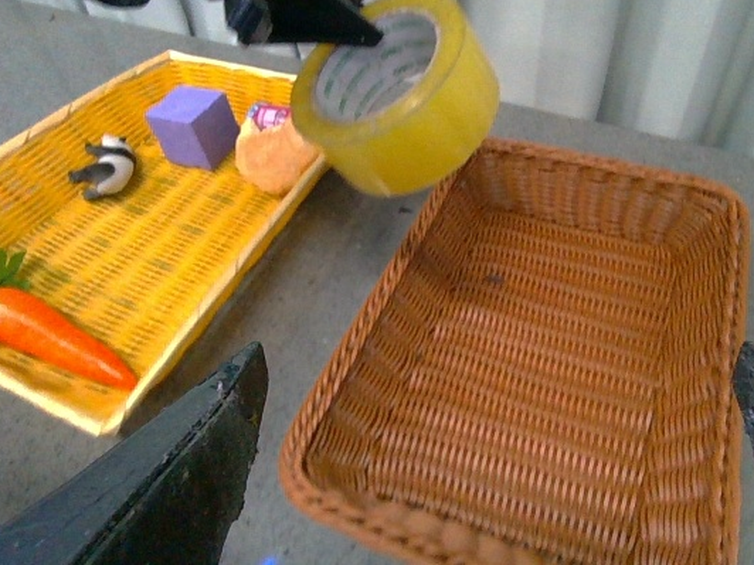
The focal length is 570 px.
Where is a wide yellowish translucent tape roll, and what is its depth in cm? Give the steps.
Pixel: (397, 111)
Edges: (326, 158), (473, 35)
Size in the image = sqrt((473 - 326)^2 + (158 - 35)^2) = 192 px
Actual size: about 10.6 cm
Depth = focal length * actual size / size in the image = 570 * 10.6 / 192 = 31.5 cm
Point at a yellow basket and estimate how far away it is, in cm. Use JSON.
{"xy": [139, 266], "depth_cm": 50.5}
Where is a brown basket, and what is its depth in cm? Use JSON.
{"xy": [523, 402], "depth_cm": 39.7}
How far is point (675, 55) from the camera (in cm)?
57.6
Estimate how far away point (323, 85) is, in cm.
34.2
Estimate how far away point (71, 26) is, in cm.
88.2
